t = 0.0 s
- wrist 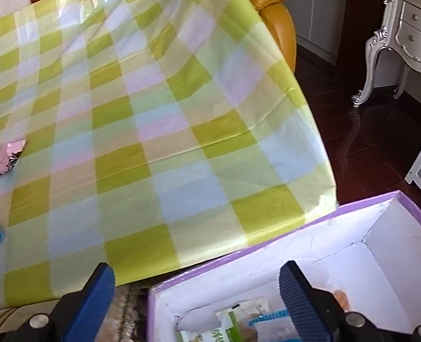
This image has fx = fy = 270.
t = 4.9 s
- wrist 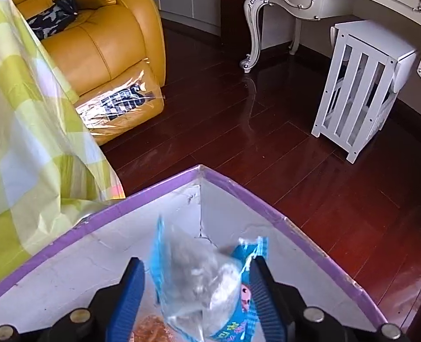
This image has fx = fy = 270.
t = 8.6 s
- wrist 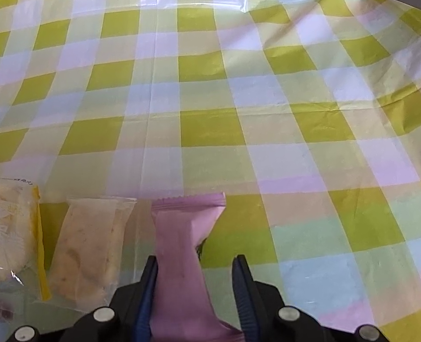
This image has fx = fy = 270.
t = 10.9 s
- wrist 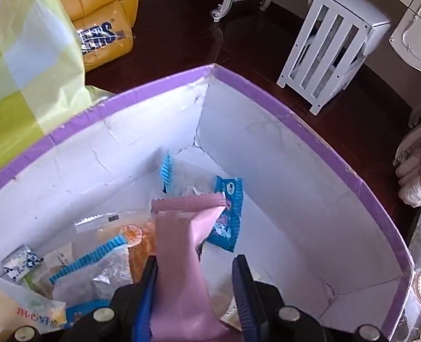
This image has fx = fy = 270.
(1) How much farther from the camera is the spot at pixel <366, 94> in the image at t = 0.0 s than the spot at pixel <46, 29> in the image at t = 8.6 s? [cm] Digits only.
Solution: 94.7
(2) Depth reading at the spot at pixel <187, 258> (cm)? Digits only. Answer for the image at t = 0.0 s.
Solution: 20.1
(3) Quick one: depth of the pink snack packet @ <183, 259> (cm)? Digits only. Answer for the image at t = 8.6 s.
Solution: 9.7
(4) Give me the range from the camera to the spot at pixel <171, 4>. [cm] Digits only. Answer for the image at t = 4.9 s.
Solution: 186.6
